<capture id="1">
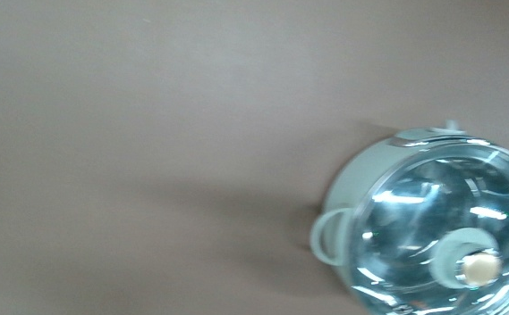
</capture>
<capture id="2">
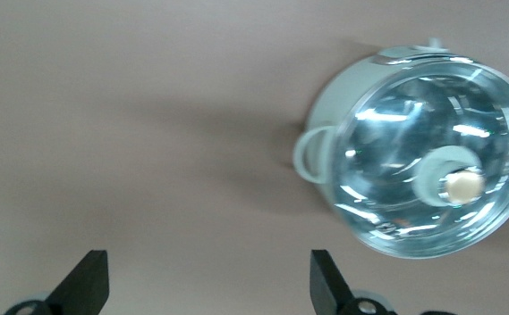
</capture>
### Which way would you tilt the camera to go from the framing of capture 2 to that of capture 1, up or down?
up

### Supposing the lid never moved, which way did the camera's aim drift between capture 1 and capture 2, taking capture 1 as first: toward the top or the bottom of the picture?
the bottom

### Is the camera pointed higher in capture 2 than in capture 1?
no

